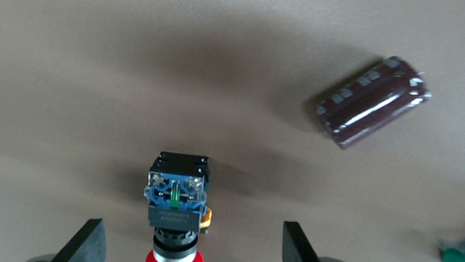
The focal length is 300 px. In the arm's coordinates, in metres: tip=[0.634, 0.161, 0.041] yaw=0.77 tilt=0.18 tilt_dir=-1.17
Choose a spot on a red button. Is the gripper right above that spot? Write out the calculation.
Red button: pixel (174, 221)
Going straight down, the gripper lands at: (200, 208)
Gap right in the picture ≈ -0.015 m
Gap up in the picture ≈ -0.008 m
Picture right, in the arm's axes = (cos(yaw), sin(yaw)) = (cos(0.77), sin(0.77)) = (0.718, 0.696)
Picture up, in the arm's axes = (-sin(yaw), cos(yaw)) = (-0.696, 0.718)
Move = gap right * picture right + gap up * picture up = -0.015 * (0.718, 0.696) + (-0.008) * (-0.696, 0.718) = (-0.005, -0.016) m
Goal = tip + move = (0.634, 0.161) + (-0.005, -0.016) = (0.629, 0.145) m
Distance to move = sqrt((-0.005)^2 + (-0.016)^2) = 0.017 m
Lined up (within 0.02 m)? 0.017 < 0.02, so yes
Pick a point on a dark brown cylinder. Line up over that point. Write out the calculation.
Dark brown cylinder: pixel (371, 101)
Going straight down, the gripper lands at: (200, 208)
Gap right in the picture ≈ 0.092 m
Gap up in the picture ≈ 0.066 m
Picture right, in the arm's axes = (cos(yaw), sin(yaw)) = (cos(0.77), sin(0.77)) = (0.718, 0.696)
Picture up, in the arm's axes = (-sin(yaw), cos(yaw)) = (-0.696, 0.718)
Move = gap right * picture right + gap up * picture up = 0.092 * (0.718, 0.696) + 0.066 * (-0.696, 0.718) = (0.020, 0.111) m
Goal = tip + move = (0.634, 0.161) + (0.020, 0.111) = (0.654, 0.272) m
Distance to move = sqrt(0.020^2 + 0.111^2) = 0.113 m
Lined up already (within 0.02 m)? 0.113 >= 0.02, so no
